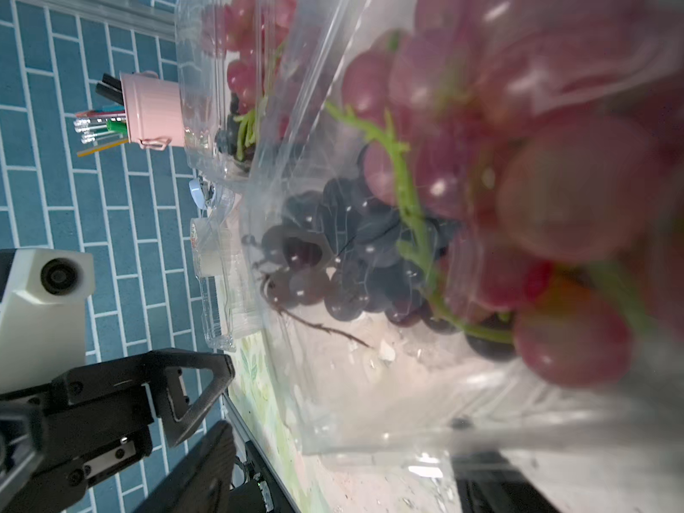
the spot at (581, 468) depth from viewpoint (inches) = 4
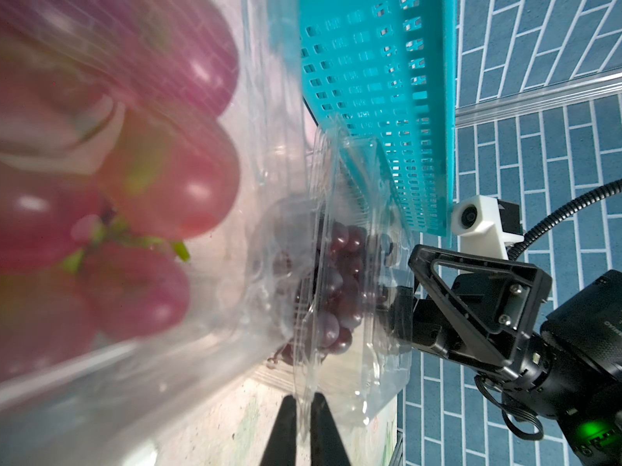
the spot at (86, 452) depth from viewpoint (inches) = 3
